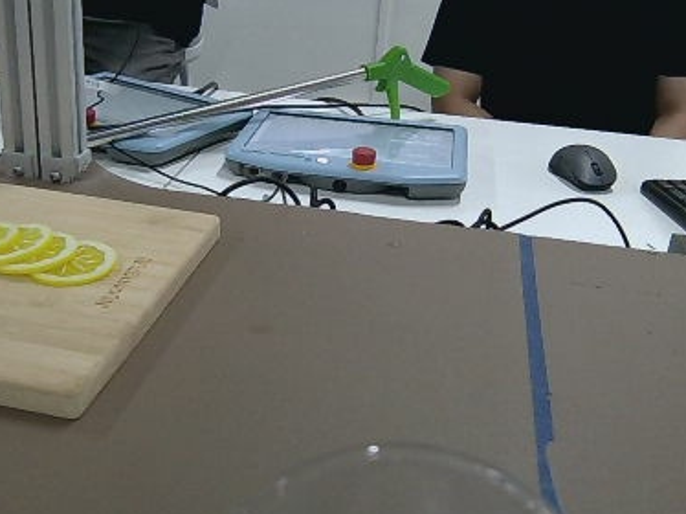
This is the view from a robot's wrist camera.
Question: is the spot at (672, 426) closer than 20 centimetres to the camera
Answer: nope

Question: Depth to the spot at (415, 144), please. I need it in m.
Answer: approximately 1.126 metres

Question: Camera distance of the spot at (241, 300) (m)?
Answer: approximately 0.558 metres

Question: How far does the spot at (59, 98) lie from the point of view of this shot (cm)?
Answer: approximately 66.5 centimetres

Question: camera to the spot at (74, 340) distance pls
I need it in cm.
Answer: approximately 46.9 centimetres

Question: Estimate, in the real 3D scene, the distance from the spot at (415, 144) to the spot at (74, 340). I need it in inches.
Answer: approximately 28.7 inches

